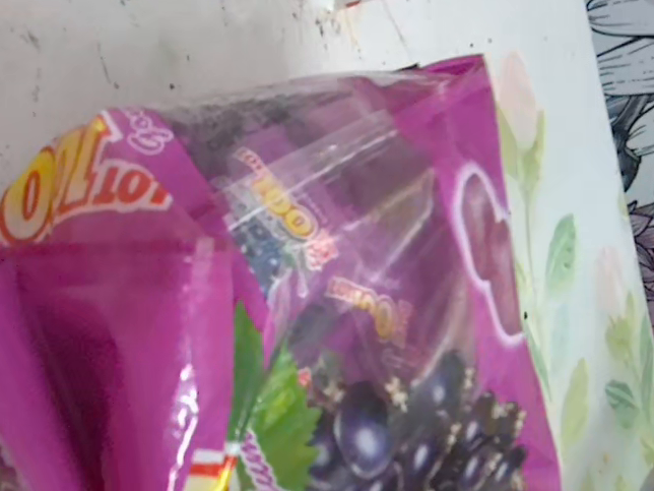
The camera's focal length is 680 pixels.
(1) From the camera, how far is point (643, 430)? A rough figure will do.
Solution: 479 millimeters.
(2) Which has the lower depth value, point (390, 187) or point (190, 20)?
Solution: Point (390, 187).
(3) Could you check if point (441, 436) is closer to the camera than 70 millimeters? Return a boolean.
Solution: False
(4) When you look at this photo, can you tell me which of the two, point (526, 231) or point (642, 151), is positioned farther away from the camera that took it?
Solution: Point (642, 151).
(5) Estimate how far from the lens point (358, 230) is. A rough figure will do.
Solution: 138 millimeters.
